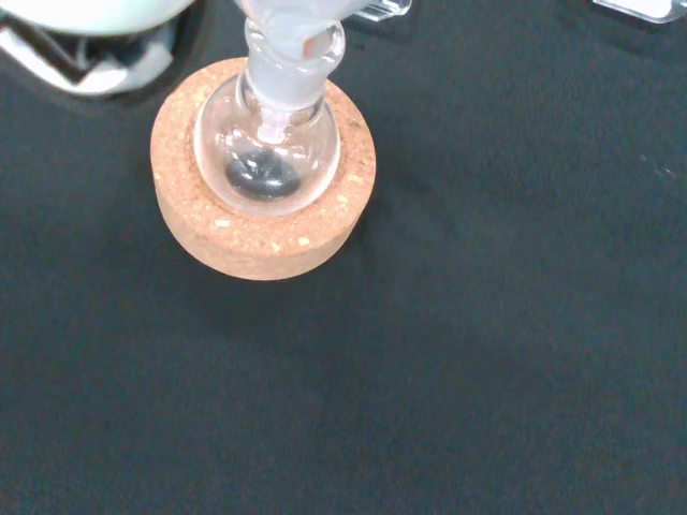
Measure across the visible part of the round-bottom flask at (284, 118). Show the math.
Physical size ≈ 4.5 cm
Opposite edges: (199, 115), (335, 121)
Size in the image = √((335 − 199)² + (121 − 115)²) = 136 px
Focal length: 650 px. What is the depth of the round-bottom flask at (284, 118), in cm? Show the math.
Distance = focal length × physical size / size in the image = 650 × 4.5 / 136 = 21.5 cm
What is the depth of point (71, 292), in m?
0.23
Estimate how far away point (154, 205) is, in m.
0.24
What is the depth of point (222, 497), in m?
0.21
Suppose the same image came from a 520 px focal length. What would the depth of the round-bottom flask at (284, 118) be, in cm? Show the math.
Distance = focal length × physical size / size in the image = 520 × 4.5 / 136 = 17.2 cm
